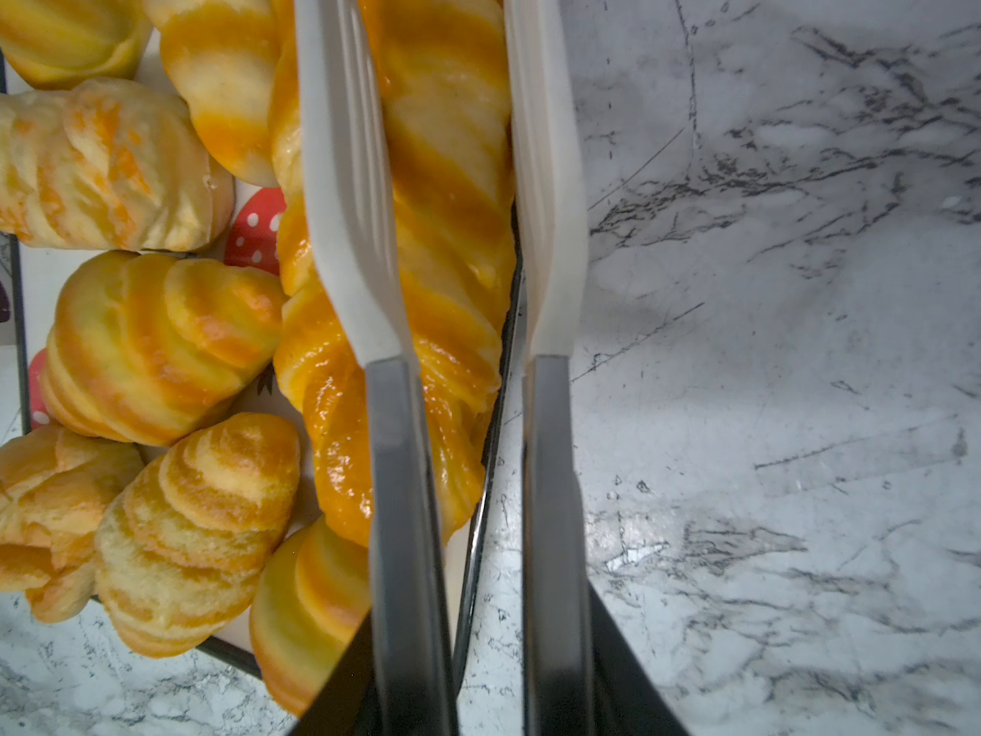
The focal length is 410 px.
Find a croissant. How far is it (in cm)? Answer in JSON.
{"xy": [165, 330], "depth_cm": 15.9}
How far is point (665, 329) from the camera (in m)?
0.147
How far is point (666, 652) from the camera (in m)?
0.163
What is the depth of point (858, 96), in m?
0.124
